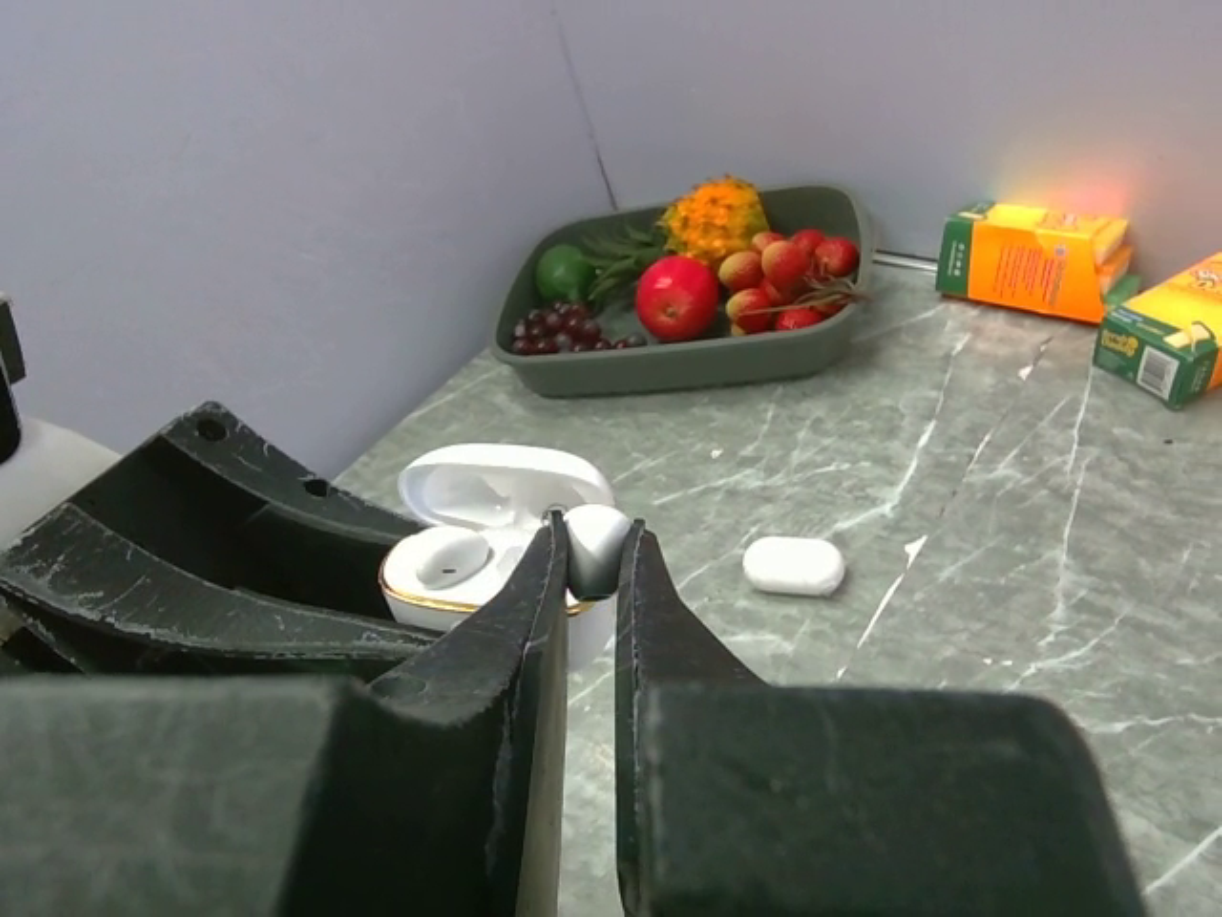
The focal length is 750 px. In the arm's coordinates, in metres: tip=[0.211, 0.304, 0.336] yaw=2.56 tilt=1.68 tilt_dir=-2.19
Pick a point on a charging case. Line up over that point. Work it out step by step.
Charging case: at (489, 488)
Where the gripper would land: (598, 547)
Gap right in the image ≈ -0.030 m
Gap up in the image ≈ 0.029 m
Image right, in the arm's axes = (cos(yaw), sin(yaw)) = (cos(2.56), sin(2.56)) = (-0.836, 0.549)
Image up, in the arm's axes = (-sin(yaw), cos(yaw)) = (-0.549, -0.836)
Move = gap right × image right + gap up × image up = -0.030 × (-0.836, 0.549) + 0.029 × (-0.549, -0.836) = (0.009, -0.041) m
Target = tip + move = (0.211, 0.304) + (0.009, -0.041) = (0.220, 0.263) m
Distance to move = √(0.009² + (-0.041)²) = 0.042 m
Lined up to begin with (within 0.02 m)? 0.042 ≥ 0.02, so no
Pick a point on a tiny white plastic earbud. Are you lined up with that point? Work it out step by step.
Tiny white plastic earbud: at (455, 553)
Where the gripper would land: (598, 547)
Gap right in the image ≈ -0.038 m
Gap up in the image ≈ 0.014 m
Image right, in the arm's axes = (cos(yaw), sin(yaw)) = (cos(2.56), sin(2.56)) = (-0.836, 0.549)
Image up, in the arm's axes = (-sin(yaw), cos(yaw)) = (-0.549, -0.836)
Move = gap right × image right + gap up × image up = -0.038 × (-0.836, 0.549) + 0.014 × (-0.549, -0.836) = (0.024, -0.033) m
Target = tip + move = (0.211, 0.304) + (0.024, -0.033) = (0.235, 0.271) m
Distance to move = √(0.024² + (-0.033)²) = 0.041 m
Lined up (within 0.02 m)? 0.041 ≥ 0.02, so no
